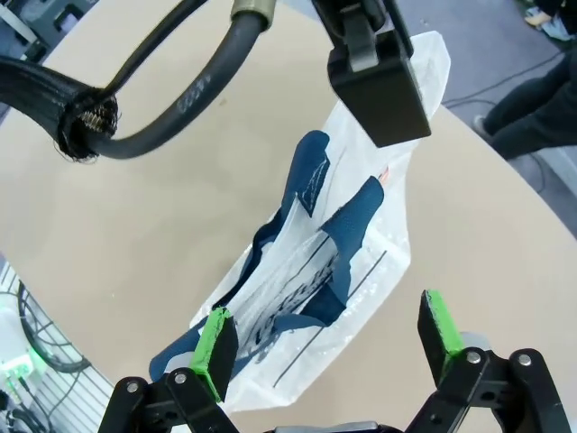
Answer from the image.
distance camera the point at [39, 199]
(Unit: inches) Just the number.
16.9
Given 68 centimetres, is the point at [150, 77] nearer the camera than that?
yes
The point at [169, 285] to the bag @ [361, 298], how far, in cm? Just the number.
24.1
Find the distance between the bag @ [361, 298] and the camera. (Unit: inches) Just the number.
14.9
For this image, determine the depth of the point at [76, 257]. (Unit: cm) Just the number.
41.3
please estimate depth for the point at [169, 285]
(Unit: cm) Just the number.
39.9
